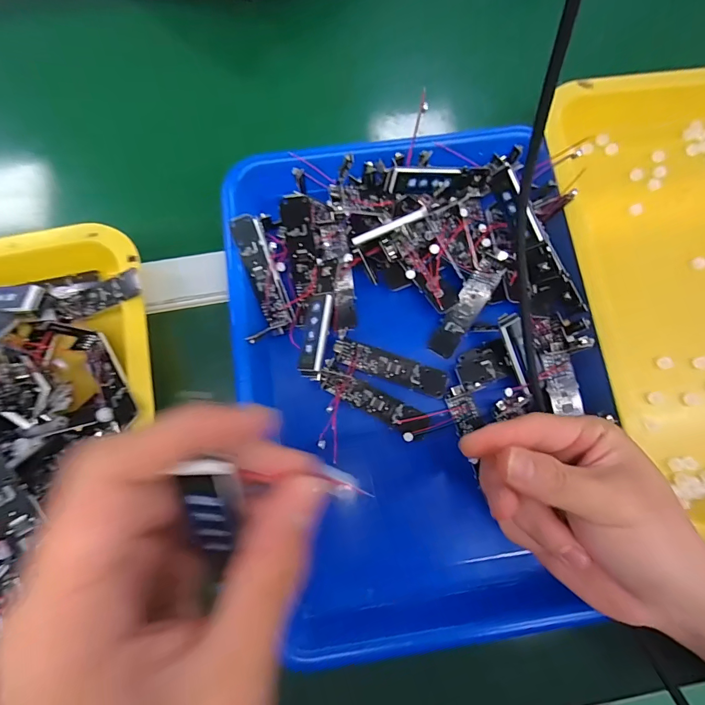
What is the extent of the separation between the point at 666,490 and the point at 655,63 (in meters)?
0.792

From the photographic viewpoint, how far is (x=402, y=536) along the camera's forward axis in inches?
10.20

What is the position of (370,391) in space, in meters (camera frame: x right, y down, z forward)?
(0.012, 0.027, 0.271)

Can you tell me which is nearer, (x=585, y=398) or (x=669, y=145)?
(x=585, y=398)

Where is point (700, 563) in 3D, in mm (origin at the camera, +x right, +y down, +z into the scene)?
(158, 96, 180)

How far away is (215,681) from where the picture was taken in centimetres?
9.6

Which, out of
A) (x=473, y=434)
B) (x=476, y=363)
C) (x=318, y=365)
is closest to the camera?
(x=473, y=434)

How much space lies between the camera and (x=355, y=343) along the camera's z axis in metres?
0.277

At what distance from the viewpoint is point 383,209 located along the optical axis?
0.280 m

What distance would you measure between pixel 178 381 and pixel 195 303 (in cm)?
6.8

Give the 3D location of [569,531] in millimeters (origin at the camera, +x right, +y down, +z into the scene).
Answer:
(103, 85, 187)

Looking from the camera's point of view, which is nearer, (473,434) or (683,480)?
(473,434)

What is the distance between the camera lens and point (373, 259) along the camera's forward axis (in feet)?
0.928

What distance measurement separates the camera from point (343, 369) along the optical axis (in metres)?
0.273

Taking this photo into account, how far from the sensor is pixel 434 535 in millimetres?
255

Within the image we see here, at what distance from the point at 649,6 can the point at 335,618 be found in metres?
0.845

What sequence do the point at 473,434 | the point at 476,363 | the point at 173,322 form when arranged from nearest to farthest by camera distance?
the point at 473,434 → the point at 476,363 → the point at 173,322

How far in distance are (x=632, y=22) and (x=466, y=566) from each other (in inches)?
30.93

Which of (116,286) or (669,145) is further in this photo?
(669,145)

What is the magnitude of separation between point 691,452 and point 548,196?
20.3cm

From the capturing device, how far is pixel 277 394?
0.274 m

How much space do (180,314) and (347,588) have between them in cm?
23.5

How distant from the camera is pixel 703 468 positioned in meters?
0.268
